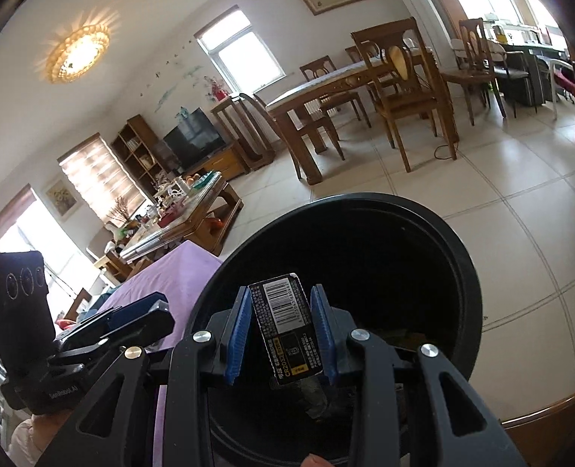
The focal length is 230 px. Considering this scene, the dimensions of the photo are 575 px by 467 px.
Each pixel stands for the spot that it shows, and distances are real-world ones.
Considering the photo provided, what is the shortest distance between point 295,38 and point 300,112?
4.448 ft

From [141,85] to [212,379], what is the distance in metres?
4.57

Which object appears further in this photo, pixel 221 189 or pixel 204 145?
pixel 204 145

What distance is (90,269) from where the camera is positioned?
2678 mm

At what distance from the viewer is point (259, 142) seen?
9.869 ft

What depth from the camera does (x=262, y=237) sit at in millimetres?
264

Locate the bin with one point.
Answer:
(437, 256)

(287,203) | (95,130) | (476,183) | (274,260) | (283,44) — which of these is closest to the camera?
(274,260)

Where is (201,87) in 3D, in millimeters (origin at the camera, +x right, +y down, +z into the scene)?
(-1297, -2240, 2859)

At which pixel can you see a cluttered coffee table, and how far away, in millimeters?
(181, 211), 1868 millimeters

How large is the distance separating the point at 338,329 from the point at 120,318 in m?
0.16

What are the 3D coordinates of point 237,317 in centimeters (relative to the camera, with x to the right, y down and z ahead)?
(-2.1, 3.4, 9.0)

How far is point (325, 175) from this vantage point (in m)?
1.97

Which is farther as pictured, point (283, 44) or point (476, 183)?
point (283, 44)

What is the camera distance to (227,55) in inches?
100.52

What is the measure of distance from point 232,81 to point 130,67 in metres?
1.92

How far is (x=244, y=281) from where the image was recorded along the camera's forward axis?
0.26 m

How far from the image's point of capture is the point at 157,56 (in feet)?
8.17

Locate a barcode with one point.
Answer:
(283, 303)

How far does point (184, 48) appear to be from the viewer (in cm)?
241.4
